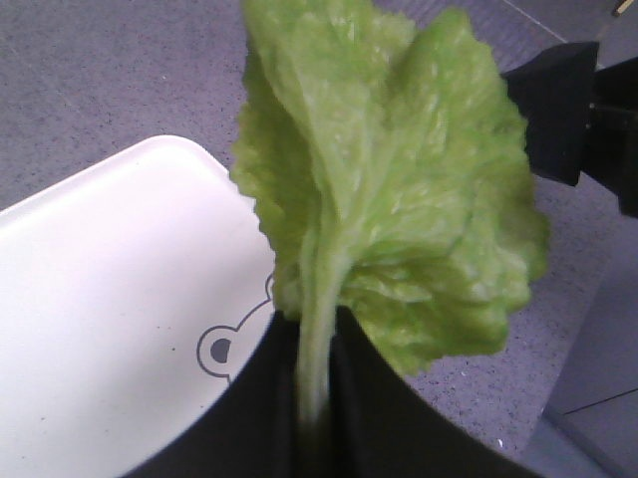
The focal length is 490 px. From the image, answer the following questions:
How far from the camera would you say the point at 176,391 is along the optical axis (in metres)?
0.32

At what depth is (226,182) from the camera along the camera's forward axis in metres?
0.42

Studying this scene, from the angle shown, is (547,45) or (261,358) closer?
(261,358)

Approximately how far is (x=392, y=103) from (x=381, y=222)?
0.03m

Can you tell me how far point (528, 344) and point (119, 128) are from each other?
0.40m

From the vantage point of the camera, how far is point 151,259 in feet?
1.20

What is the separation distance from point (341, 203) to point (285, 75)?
3.3cm

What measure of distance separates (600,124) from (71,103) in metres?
0.41

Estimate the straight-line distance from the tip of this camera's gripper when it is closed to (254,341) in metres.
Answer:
0.24

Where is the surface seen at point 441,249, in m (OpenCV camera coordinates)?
(0.030, 0.007, 0.113)

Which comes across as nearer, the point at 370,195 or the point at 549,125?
the point at 370,195

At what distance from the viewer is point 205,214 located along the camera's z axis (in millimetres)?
402

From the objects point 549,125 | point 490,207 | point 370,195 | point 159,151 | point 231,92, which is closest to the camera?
point 370,195

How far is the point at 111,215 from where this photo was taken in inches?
14.85

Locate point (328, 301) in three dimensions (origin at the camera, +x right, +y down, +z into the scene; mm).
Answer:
(4, 17, 99)

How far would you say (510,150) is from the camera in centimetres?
12.7

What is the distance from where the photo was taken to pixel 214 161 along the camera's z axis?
432 millimetres

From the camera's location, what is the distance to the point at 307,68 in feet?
0.37

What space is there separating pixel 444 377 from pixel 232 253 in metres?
0.19

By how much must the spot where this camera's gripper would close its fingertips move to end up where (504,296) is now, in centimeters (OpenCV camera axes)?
(5.0, -1.0, 0.8)

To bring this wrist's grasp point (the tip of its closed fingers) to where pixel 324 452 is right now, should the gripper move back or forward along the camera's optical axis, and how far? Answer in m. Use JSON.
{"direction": "back", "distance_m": 0.031}

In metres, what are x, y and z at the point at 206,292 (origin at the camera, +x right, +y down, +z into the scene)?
(-0.075, 0.055, 0.365)

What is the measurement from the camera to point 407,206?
111mm

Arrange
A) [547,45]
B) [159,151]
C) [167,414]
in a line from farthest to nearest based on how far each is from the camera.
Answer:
1. [547,45]
2. [159,151]
3. [167,414]

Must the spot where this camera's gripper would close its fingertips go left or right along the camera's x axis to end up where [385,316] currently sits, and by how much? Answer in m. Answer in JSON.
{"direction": "right", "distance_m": 0.020}

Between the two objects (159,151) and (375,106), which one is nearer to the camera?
(375,106)
